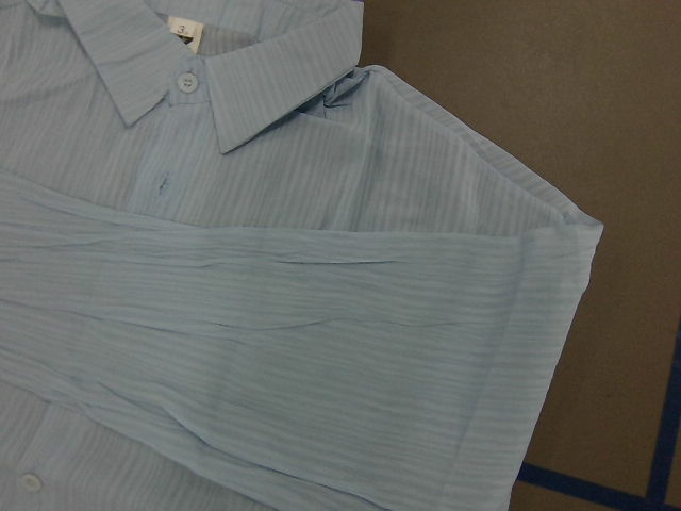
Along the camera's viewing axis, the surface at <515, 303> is 10.6 in out.
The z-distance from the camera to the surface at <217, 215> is 11.8 in.
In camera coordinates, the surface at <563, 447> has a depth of 10.5 in.
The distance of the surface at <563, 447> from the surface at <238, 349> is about 7.4 in.
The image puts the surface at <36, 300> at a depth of 11.7 in.
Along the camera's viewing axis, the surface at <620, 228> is 11.2 in out.
